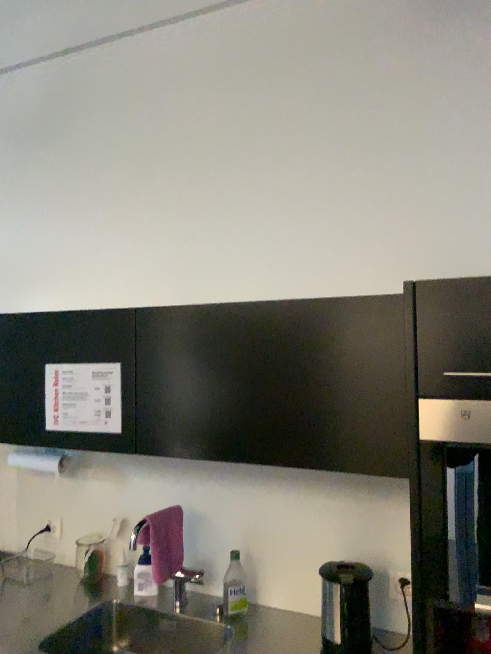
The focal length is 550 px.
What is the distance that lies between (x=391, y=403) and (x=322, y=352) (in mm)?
218

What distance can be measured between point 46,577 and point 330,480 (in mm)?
1280

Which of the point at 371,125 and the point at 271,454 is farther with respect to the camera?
the point at 371,125

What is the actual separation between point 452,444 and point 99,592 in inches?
61.5

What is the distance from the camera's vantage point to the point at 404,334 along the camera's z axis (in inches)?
42.4

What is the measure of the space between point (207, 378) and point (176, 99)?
1.11 m

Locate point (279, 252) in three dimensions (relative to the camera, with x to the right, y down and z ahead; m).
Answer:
(0.12, -0.23, 1.84)

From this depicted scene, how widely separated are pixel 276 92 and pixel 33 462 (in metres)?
1.65

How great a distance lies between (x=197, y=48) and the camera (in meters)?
2.01

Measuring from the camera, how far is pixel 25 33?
236 centimetres

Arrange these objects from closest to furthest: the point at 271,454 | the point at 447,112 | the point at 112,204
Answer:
the point at 271,454 < the point at 447,112 < the point at 112,204

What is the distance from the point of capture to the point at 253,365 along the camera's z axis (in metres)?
1.49

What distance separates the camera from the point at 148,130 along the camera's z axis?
208 cm

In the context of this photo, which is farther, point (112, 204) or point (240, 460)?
point (112, 204)

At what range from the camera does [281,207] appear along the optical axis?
72.5 inches

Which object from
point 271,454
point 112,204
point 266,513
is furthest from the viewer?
point 112,204

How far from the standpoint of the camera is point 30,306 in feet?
7.48

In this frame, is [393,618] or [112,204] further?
[112,204]

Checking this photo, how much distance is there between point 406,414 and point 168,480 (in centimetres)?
117

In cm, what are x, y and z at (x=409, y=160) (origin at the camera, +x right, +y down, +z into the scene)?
(50, -49, 167)

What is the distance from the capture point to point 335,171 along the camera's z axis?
177 cm

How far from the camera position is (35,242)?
90.5 inches

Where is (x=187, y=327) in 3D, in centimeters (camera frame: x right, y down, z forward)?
(-17, 2, 157)
